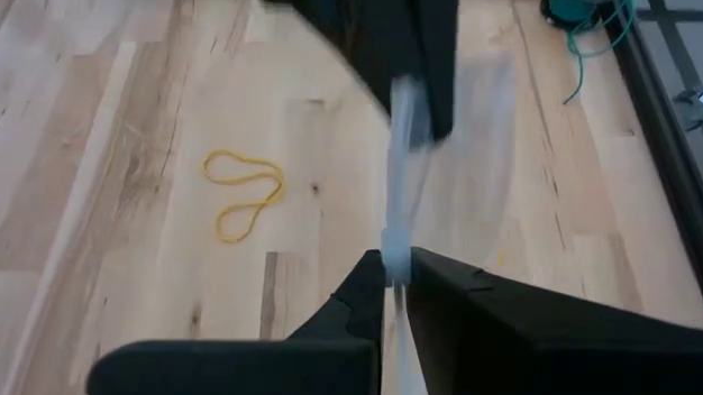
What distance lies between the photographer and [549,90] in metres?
0.37

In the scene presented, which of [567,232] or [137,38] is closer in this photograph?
[567,232]

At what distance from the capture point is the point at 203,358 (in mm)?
36

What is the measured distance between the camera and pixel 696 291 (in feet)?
0.97

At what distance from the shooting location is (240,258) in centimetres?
29.9

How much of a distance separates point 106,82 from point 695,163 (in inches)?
22.23

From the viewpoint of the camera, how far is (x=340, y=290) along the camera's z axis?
78 mm

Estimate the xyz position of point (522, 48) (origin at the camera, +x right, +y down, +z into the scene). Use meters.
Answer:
(0.188, -0.163, 0.395)

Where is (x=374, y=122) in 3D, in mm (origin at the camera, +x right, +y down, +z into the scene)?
(22, -72, 353)

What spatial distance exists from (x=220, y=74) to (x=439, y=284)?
365 millimetres

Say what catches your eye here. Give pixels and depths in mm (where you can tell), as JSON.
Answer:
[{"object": "clear plastic bag", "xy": [403, 165]}, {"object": "yellow rubber band", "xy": [276, 192]}, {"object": "wooden table", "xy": [130, 130], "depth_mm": 345}]

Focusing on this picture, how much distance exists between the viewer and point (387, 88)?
0.10 meters

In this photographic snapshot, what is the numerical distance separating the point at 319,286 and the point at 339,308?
0.23 metres

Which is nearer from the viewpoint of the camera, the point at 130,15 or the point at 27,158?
the point at 27,158

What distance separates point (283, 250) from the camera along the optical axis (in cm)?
30.2

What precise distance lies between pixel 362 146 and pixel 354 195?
0.05 metres

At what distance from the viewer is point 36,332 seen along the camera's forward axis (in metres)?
0.27
